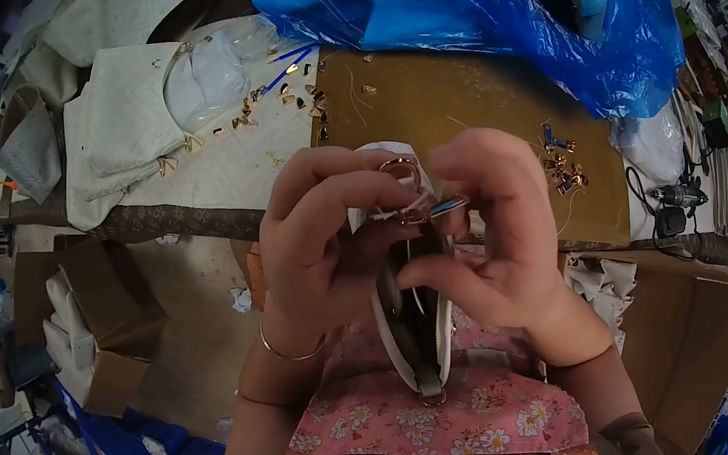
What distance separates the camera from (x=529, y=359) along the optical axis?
11.09 inches

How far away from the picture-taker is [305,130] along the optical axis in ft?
1.108

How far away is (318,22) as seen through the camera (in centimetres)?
28.7

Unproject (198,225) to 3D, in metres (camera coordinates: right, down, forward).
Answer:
(-0.238, -0.007, 0.358)

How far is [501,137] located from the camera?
11.3 centimetres

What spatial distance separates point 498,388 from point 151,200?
50.2cm

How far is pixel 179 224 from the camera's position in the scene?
36.1cm

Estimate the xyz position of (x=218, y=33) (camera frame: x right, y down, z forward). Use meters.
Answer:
(-0.228, -0.305, 0.318)

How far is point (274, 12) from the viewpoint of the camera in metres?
0.283

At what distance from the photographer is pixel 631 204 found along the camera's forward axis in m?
0.294

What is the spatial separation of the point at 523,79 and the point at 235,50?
1.375 ft

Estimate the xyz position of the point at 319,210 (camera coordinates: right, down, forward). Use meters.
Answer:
(-0.019, -0.007, 0.118)

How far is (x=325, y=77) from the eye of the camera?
0.335 m

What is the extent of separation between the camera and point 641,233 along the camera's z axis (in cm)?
29.2
